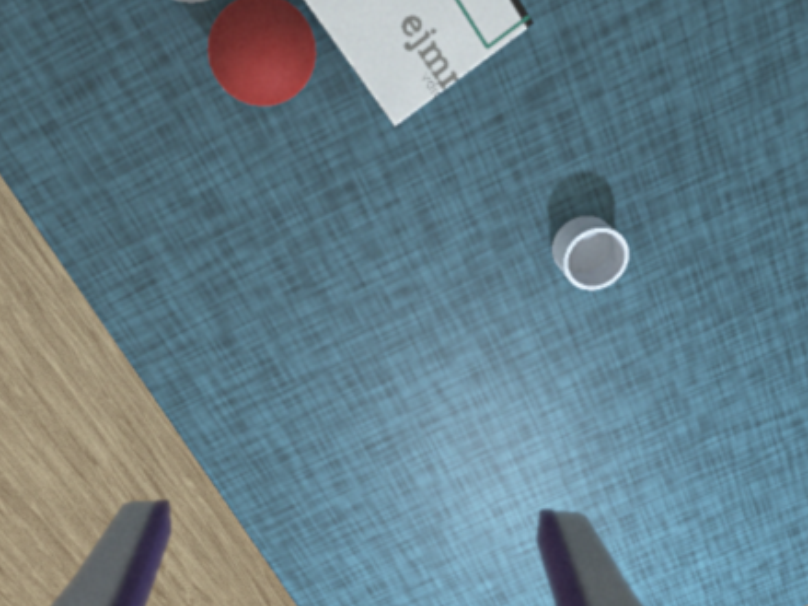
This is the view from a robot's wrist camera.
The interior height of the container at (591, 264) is 0.02 metres.
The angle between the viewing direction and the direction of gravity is 26°.
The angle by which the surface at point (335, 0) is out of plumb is 90°.
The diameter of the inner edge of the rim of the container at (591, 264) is 0.04 metres.
